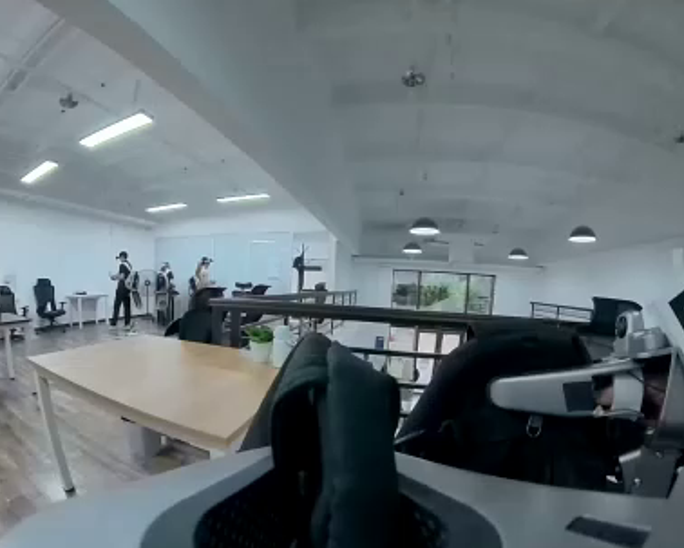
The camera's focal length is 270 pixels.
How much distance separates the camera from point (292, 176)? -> 267.2 cm
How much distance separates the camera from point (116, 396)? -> 65.1 cm
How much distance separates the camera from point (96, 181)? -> 495.0 cm
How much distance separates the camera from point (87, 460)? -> 105.8 cm
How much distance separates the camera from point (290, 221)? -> 650.3 cm
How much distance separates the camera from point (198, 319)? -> 168.2 cm
